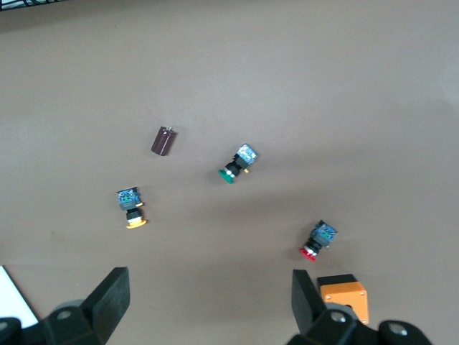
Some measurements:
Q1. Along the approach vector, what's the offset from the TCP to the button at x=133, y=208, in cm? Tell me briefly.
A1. Around 39.5 cm to go.

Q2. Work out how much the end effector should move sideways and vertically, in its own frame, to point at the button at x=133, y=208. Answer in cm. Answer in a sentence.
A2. Go 18.4 cm left and 5.7 cm down.

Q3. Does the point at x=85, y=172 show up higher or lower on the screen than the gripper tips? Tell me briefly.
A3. The point at x=85, y=172 is higher in the shot.

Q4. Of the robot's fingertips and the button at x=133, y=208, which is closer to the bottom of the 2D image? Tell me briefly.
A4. The robot's fingertips are closer to the bottom edge than the button at x=133, y=208.

